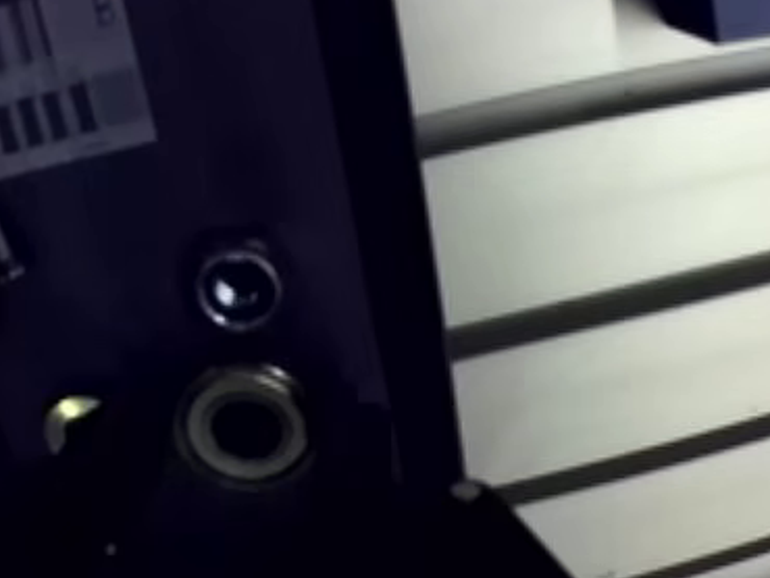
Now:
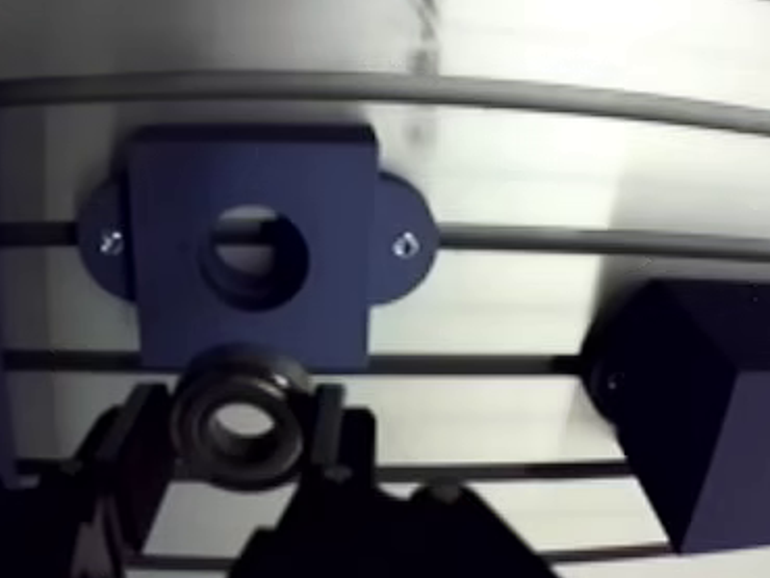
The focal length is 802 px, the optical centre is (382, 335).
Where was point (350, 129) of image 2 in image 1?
out of view
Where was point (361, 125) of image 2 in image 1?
out of view
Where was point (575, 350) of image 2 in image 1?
out of view
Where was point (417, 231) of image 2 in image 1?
out of view
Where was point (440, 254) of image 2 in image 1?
out of view
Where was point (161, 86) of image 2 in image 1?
out of view
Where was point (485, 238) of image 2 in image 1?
out of view
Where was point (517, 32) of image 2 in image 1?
out of view
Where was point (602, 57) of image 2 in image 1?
out of view
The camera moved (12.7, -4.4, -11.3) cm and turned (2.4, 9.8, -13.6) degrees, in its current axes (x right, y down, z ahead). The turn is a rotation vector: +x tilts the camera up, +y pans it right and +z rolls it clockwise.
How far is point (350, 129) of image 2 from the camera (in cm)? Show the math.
In image 1: out of view, so can't triangulate
Depth by eye ≈ 24.0 cm
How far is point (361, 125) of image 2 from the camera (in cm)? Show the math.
In image 1: out of view, so can't triangulate
Depth by eye ≈ 24.6 cm
